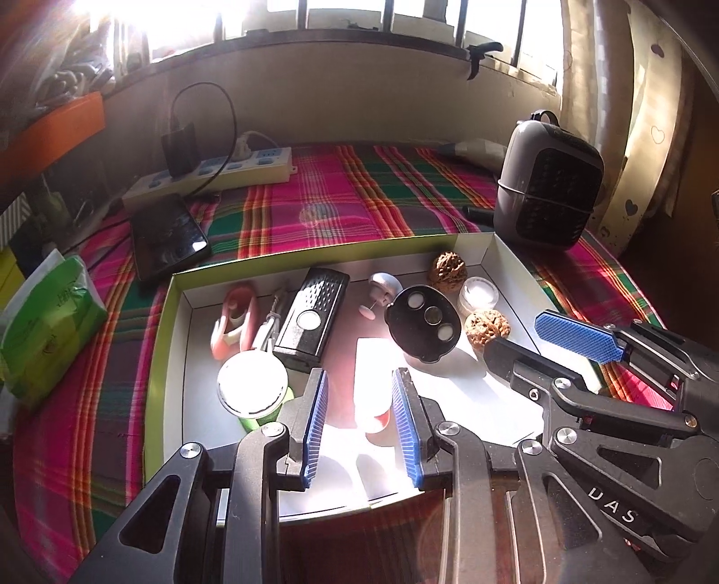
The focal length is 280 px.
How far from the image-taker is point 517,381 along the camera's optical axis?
9.9 cm

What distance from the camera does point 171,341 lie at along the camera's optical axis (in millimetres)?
136

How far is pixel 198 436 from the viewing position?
12.1 cm

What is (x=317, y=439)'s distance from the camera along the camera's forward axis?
8.4 centimetres

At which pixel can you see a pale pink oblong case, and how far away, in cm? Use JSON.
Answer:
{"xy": [371, 360], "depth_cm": 13.7}

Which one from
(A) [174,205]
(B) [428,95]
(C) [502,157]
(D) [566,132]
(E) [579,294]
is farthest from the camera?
(B) [428,95]

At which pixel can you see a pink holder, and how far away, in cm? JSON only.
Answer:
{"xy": [234, 319], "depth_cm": 15.5}

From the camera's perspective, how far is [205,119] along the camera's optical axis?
0.332m

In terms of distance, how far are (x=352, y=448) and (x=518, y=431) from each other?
0.098 meters

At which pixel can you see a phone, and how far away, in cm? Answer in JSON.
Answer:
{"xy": [169, 234], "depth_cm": 22.4}

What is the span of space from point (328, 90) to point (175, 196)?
0.294 metres

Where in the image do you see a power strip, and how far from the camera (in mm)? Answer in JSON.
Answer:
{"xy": [255, 173], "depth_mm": 294}

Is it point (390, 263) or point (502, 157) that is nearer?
point (390, 263)

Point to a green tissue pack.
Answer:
[45,324]

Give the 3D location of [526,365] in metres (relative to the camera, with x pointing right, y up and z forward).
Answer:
(0.073, -0.026, 0.103)

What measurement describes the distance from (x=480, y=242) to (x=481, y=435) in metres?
0.144

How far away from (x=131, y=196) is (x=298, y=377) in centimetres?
36.0

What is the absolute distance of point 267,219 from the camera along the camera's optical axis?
0.252m

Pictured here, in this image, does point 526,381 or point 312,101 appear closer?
point 526,381

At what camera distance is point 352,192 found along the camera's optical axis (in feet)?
0.984

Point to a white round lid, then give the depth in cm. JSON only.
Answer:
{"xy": [252, 389], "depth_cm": 11.2}

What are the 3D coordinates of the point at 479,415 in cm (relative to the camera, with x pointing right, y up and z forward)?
(6.9, -6.4, 14.0)

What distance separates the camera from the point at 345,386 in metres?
0.150
